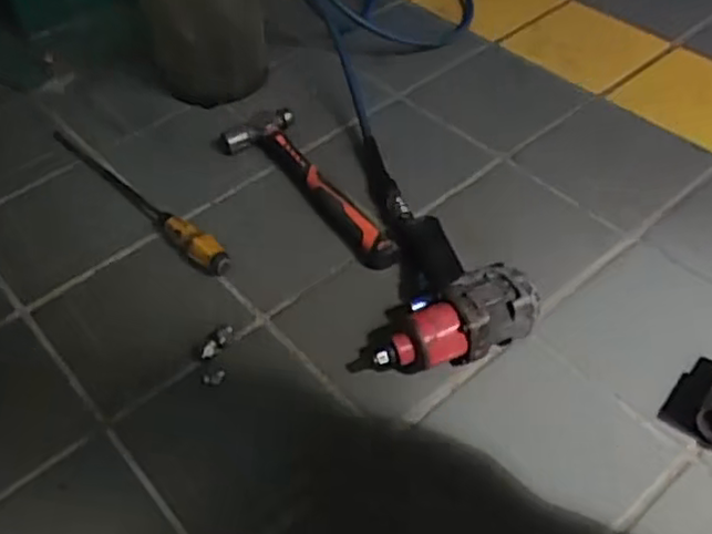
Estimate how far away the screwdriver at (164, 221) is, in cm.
101.9
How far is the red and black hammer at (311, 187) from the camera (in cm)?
99.9
